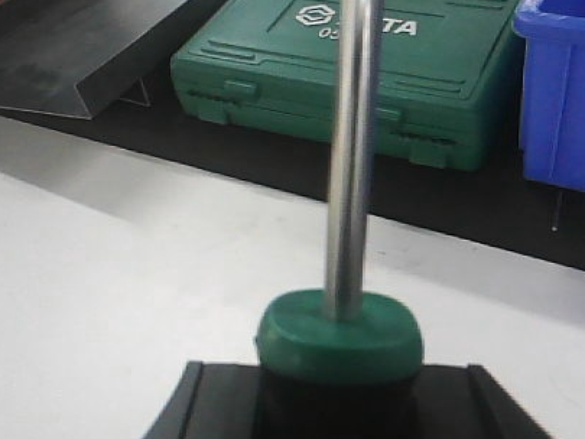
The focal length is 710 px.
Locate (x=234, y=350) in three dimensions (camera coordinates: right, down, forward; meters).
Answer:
(-0.049, 0.112, 0.613)

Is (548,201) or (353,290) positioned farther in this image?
(548,201)

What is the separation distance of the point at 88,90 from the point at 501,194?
414mm

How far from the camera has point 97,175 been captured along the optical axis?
32.16 inches

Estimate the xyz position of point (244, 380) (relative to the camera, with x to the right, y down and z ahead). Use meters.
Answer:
(-0.007, 0.023, 0.103)

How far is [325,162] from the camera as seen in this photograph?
744 mm

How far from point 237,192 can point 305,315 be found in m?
0.66

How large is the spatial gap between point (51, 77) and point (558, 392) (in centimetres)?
63.5

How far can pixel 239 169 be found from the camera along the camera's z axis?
776mm

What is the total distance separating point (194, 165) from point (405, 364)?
28.51 inches

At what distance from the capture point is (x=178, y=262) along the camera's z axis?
2.295 feet

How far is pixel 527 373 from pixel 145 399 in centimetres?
30.8

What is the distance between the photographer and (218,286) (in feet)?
2.19

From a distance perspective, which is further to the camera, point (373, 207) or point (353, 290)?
point (373, 207)

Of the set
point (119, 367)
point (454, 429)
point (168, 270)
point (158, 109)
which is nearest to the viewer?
point (454, 429)

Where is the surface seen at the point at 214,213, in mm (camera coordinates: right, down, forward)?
(-80, -7, 745)

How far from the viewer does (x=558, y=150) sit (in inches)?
24.26

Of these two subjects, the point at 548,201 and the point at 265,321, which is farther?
the point at 548,201

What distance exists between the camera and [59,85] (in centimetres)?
81.1

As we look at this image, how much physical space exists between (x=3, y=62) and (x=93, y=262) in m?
0.34

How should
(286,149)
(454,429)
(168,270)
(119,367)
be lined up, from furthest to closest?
(286,149), (168,270), (119,367), (454,429)

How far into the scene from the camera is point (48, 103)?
778 mm

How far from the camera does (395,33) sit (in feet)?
2.45
